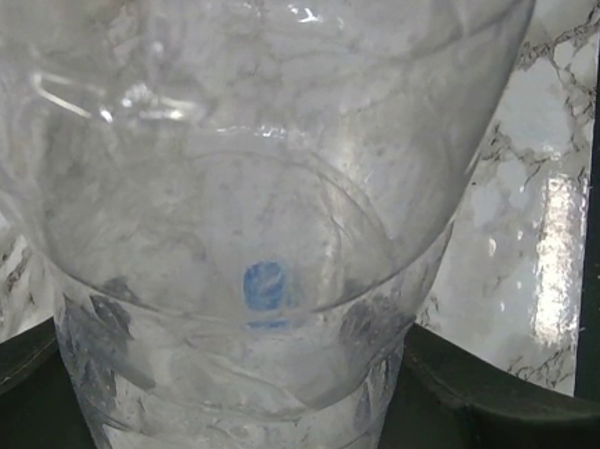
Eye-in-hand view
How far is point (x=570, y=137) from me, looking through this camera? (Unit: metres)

0.288 m

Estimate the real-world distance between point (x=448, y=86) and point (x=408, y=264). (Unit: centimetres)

10.5 cm

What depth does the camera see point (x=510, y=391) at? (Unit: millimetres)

77 mm

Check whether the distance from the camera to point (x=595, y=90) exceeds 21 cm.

yes

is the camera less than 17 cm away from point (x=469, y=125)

no

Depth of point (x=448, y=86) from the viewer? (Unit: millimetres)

305 mm

